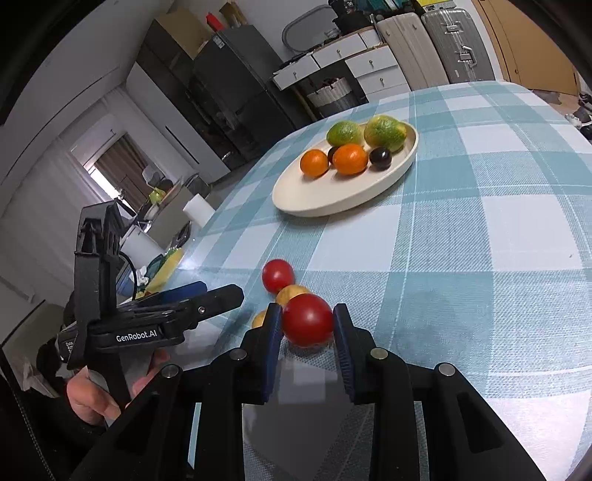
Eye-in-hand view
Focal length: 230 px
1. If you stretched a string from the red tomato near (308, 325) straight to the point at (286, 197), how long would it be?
around 22 centimeters
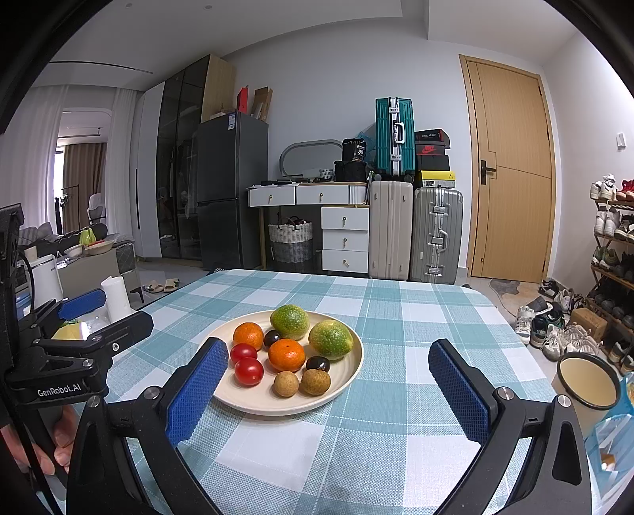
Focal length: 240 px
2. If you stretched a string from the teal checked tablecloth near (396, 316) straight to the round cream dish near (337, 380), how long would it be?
around 19 centimeters
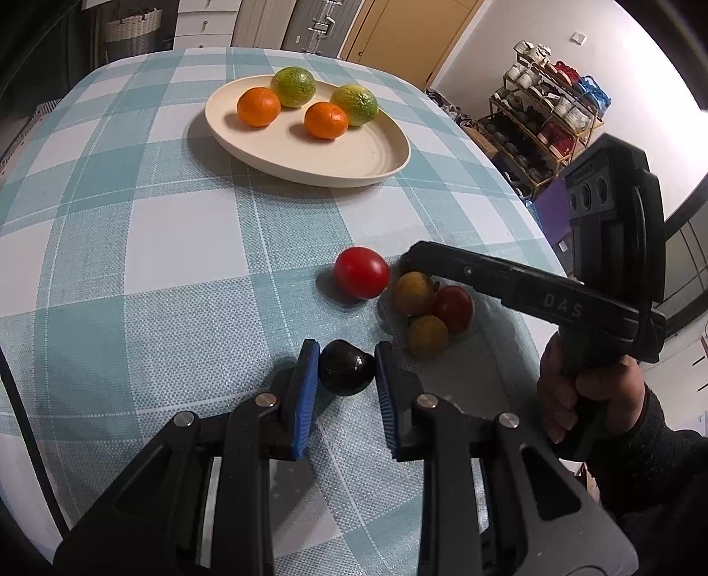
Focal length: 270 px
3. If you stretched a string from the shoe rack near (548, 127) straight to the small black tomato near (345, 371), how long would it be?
around 199 centimeters
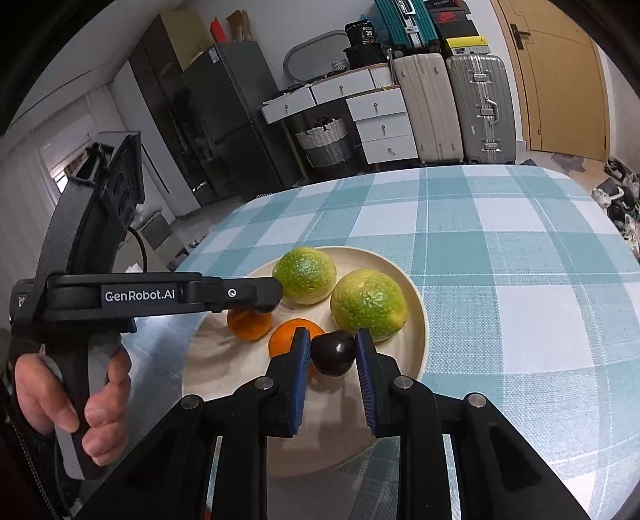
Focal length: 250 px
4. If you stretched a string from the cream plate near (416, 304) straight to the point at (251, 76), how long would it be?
around 215 centimeters
